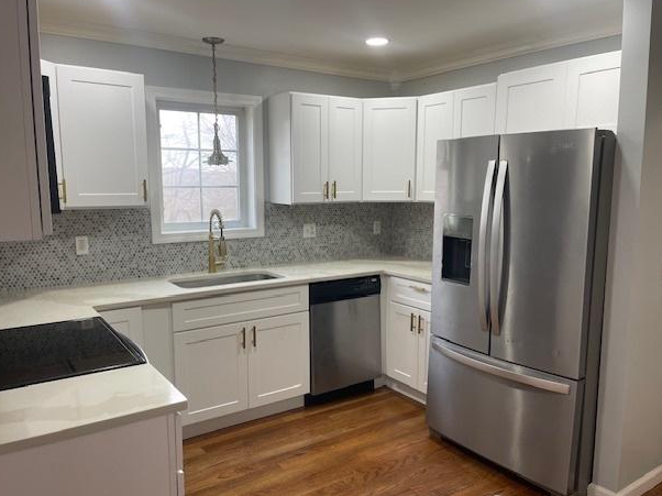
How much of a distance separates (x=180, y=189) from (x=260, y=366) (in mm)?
1283

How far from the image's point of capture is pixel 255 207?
3.70m

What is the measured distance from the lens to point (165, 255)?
3.35 m

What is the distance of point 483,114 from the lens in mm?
3184

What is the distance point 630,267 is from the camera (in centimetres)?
226

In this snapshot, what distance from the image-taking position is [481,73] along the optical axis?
363 cm

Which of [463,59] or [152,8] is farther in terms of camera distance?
[463,59]

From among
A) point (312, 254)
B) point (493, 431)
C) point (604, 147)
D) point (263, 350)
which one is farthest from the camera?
point (312, 254)

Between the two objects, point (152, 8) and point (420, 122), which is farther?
point (420, 122)

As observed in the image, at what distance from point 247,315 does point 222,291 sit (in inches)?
9.0

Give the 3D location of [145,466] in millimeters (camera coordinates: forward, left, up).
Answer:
(1391, 497, -587)

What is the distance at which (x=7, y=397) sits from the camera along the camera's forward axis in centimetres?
140

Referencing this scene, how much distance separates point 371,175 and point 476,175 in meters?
1.27

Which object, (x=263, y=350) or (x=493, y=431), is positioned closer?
(x=493, y=431)

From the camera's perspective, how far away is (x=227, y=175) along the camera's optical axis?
3671 mm

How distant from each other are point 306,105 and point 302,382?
5.97ft

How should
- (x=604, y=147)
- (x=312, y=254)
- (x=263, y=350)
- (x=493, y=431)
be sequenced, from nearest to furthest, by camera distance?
(x=604, y=147) < (x=493, y=431) < (x=263, y=350) < (x=312, y=254)

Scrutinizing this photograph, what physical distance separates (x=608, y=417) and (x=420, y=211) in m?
2.12

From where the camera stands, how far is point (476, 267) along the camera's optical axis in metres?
2.58

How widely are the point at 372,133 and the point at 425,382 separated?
5.77ft

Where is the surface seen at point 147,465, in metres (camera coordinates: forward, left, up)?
(1.39, 0.49, -0.59)

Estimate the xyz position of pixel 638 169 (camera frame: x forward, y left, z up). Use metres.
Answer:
(2.20, -1.28, 0.33)

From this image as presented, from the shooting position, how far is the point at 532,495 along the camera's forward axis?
8.14 feet
